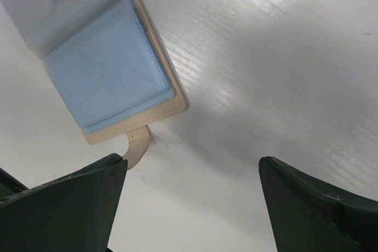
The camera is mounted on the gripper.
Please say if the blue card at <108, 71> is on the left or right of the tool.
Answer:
left
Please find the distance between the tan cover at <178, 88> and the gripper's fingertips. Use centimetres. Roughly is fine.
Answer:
5
